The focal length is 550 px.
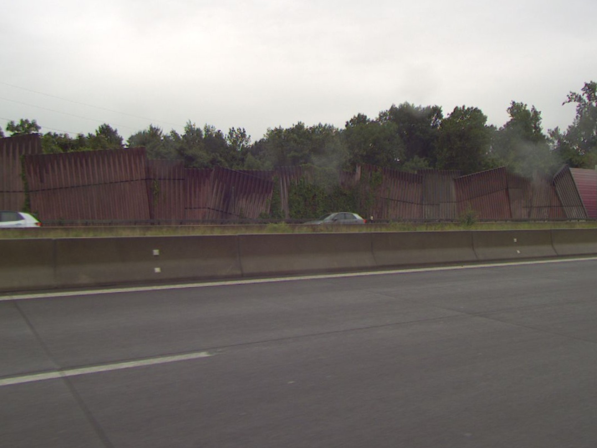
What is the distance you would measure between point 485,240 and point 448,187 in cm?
3145

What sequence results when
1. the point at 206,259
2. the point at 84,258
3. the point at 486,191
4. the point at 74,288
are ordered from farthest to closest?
1. the point at 486,191
2. the point at 206,259
3. the point at 84,258
4. the point at 74,288

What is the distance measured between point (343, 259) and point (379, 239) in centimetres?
129

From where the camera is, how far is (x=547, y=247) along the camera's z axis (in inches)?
662

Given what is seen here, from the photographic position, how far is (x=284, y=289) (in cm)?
907

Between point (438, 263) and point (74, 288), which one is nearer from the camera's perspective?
point (74, 288)

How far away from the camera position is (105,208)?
2989 cm

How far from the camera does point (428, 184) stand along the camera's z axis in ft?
146

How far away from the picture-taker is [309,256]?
471 inches

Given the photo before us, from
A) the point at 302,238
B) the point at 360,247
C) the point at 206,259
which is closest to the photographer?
the point at 206,259

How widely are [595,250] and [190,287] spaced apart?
1405 cm

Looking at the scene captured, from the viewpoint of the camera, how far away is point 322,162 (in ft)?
146

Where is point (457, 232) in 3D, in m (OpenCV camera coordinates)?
(4.15, 0.21, 14.67)

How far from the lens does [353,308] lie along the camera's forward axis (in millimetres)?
7792

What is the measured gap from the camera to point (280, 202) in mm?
36341

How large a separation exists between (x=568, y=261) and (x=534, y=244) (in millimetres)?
2419

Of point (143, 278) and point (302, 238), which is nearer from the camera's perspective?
point (143, 278)

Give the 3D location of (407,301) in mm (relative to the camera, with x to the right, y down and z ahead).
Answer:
(1601, 1097, 8273)

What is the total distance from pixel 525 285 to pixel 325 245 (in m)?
4.14

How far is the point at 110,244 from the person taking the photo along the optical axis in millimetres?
9617

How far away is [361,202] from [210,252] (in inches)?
1192

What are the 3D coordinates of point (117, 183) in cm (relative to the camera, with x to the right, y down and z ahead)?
(-1028, -219, 3023)

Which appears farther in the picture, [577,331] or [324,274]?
[324,274]
